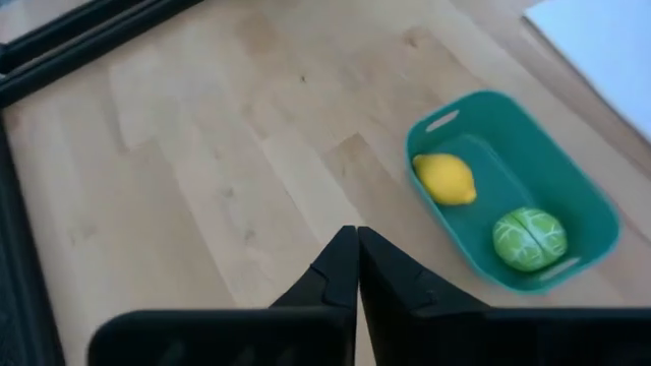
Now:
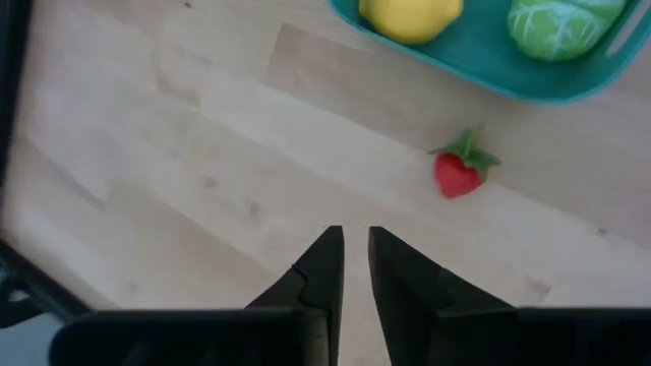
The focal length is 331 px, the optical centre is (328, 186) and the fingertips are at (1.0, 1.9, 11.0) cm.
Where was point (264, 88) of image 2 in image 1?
[317, 161]
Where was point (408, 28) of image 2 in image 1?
[438, 190]
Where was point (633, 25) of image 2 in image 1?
[559, 270]
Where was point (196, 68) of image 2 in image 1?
[279, 117]
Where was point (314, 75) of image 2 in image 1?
[357, 176]
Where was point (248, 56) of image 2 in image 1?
[320, 135]
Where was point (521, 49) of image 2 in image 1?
[494, 246]
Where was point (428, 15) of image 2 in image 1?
[455, 191]
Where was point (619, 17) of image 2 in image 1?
[554, 263]
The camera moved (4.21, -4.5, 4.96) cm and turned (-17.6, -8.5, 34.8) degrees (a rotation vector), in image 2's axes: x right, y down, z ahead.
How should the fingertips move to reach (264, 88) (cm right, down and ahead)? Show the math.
Same point in image 1: (317, 161)
Lens distortion: small
Corrected for the turn = (317, 161) rotated by (17.6, 8.5, -34.8) degrees = (320, 56)
Disparity in x = 320 - 264 = 56 px
Pixels from centre = 320 - 328 = -8 px
Depth = (focal length * move right - pixels from centre * move ahead) / disparity = (331 * 4.21 - (-8) * 4.96) / 56 = (1393.51 - (-39.68)) / 56 = 1433.19 / 56 = 25.6 cm
Right of the camera = (x - centre x) * depth / focal length = (264 - 328) * 25.6 / 331 = -4.9 cm
Down from the camera = (y - centre y) * depth / focal length = (88 - 186) * 25.6 / 331 = -7.6 cm
From the fingertips = (right, down, depth) - fingertips = (-4.9, -7.6, 25.6) - (1.0, 1.9, 11.0) = (-5.9, -9.5, 14.6) cm
Between the fingers? no
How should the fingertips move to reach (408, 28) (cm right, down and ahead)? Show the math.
Same point in image 1: (438, 190)
Lens distortion: small
Corrected for the turn = (438, 190) rotated by (17.6, 8.5, -34.8) degrees = (451, -2)
Disparity in x = 451 - 408 = 43 px
Pixels from centre = 451 - 328 = 123 px
Depth = (focal length * move right - pixels from centre * move ahead) / disparity = (331 * 4.21 - 123 * 4.96) / 43 = (1393.51 - 610.08) / 43 = 783.43 / 43 = 18.2 cm
Right of the camera = (x - centre x) * depth / focal length = (408 - 328) * 18.2 / 331 = 4.4 cm
Down from the camera = (y - centre y) * depth / focal length = (28 - 186) * 18.2 / 331 = -8.7 cm
From the fingertips = (right, down, depth) - fingertips = (4.4, -8.7, 18.2) - (1.0, 1.9, 11.0) = (3.4, -10.6, 7.2) cm
Between the fingers? no
